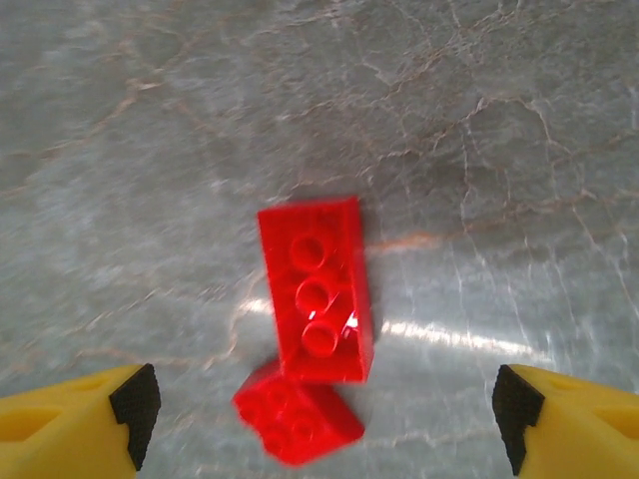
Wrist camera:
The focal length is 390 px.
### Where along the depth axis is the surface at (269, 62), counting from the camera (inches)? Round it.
6 in

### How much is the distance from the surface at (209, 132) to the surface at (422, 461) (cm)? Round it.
16 cm

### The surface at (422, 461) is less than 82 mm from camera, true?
no

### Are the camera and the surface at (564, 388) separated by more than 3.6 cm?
yes

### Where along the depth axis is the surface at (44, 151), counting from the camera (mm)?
181 mm

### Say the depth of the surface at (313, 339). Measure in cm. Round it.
14 cm

